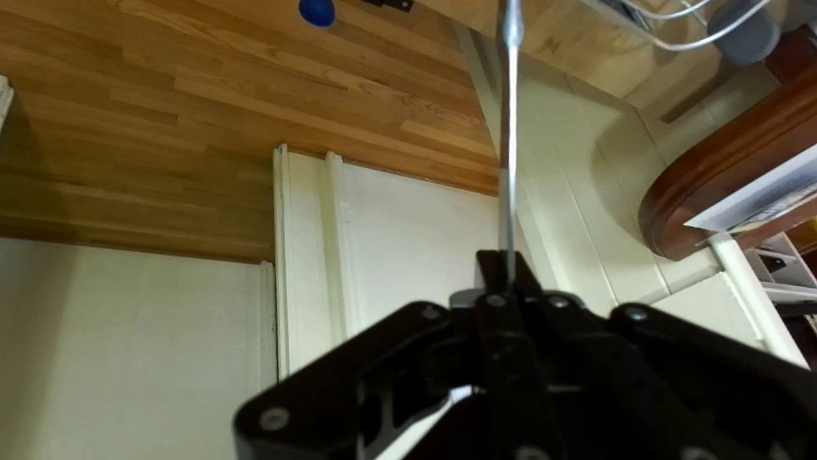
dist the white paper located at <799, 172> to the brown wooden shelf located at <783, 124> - 0.102 m
